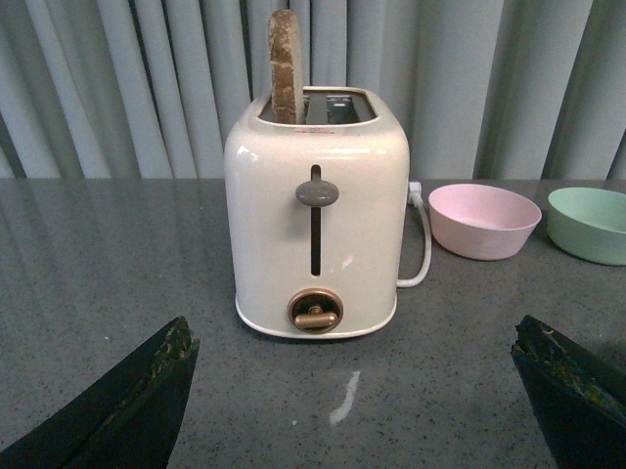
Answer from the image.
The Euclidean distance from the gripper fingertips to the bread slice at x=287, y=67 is 24.1 centimeters.
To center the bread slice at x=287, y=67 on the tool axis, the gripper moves 2.8 centimeters to the left and 3.6 centimeters up.
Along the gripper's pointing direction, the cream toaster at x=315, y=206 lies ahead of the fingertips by 11.6 centimeters.
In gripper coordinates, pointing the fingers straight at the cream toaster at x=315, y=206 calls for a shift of 0.7 centimeters to the left and 2.1 centimeters down.
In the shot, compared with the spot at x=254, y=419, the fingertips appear higher.
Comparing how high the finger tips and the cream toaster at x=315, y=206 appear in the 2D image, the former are lower.
